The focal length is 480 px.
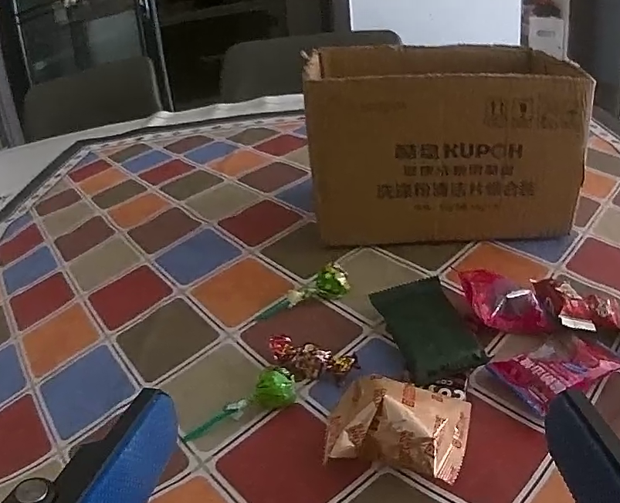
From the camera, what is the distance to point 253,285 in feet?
1.275

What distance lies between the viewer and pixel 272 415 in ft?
0.907

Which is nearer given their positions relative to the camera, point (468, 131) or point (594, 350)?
point (594, 350)

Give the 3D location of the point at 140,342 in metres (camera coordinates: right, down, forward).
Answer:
(-0.132, 0.069, 0.347)

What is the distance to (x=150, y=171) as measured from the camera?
0.643 metres

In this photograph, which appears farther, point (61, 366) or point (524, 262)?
point (524, 262)

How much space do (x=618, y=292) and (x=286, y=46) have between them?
0.776 m

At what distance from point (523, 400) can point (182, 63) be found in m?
2.256

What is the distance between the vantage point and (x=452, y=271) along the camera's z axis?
371mm

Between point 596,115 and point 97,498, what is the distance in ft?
2.723

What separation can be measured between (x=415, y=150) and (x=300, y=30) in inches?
60.02

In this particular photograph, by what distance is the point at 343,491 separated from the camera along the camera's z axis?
0.733 ft

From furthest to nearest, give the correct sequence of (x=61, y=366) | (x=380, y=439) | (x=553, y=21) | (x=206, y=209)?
(x=553, y=21) > (x=206, y=209) > (x=61, y=366) > (x=380, y=439)

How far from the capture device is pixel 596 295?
32.1cm

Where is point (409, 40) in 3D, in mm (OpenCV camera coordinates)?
(325, -723, 1482)

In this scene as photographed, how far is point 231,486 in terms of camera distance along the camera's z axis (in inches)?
9.28

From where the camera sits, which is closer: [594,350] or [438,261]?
[594,350]

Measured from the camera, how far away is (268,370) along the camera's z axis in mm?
277

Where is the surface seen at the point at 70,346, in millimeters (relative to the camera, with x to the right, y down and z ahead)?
(-198, 76, 350)

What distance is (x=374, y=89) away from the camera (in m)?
0.329

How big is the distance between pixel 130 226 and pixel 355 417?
376mm

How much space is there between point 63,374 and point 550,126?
0.424m

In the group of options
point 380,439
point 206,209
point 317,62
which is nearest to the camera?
point 380,439
